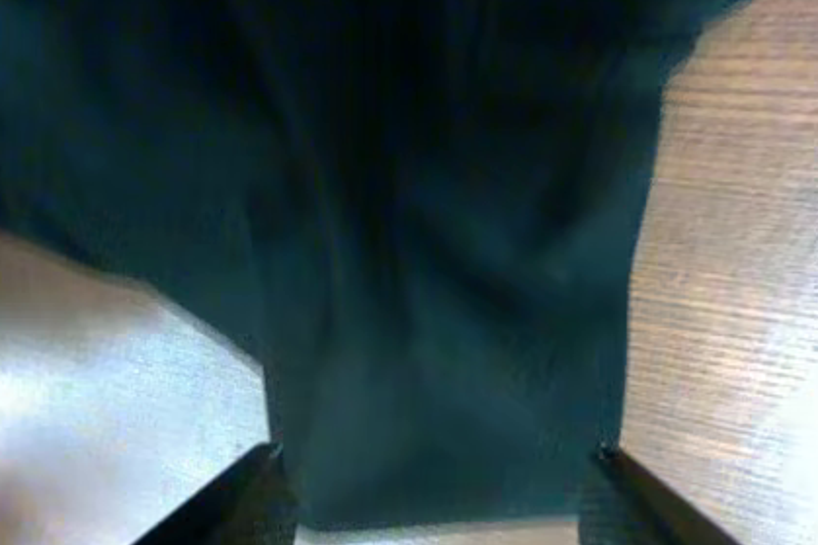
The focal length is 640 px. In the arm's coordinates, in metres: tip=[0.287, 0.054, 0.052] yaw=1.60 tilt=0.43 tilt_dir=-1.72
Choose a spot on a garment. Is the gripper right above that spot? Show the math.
Garment: at (385, 157)
Spot straight below the gripper: (532, 328)
Gap right in the picture ≈ -0.033 m
Gap up in the picture ≈ 0.036 m
Picture right, in the arm's axes = (cos(yaw), sin(yaw)) = (cos(1.60), sin(1.60)) = (-0.029, 1.000)
Picture up, in the arm's axes = (-sin(yaw), cos(yaw)) = (-1.000, -0.029)
Move = gap right · picture right + gap up · picture up = -0.033 · (-0.029, 1.000) + 0.036 · (-1.000, -0.029) = (-0.035, -0.034) m
Goal = tip + move = (0.287, 0.054) + (-0.035, -0.034) = (0.252, 0.020) m
Distance to move = √((-0.035)² + (-0.034)²) = 0.049 m
Lined up (within 0.02 m)? 0.049 ≥ 0.02, so no
